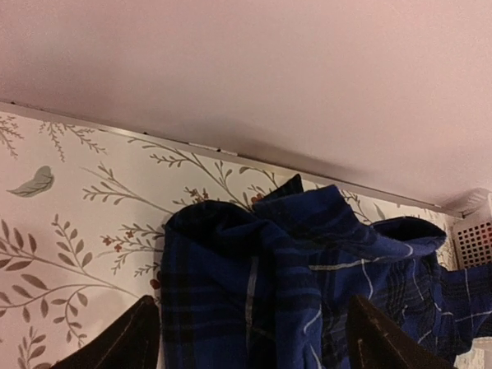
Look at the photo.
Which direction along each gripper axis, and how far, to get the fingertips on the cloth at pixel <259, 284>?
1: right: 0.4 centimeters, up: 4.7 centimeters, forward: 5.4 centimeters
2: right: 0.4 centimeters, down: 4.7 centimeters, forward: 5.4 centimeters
2

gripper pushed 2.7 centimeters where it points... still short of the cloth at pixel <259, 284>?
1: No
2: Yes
2

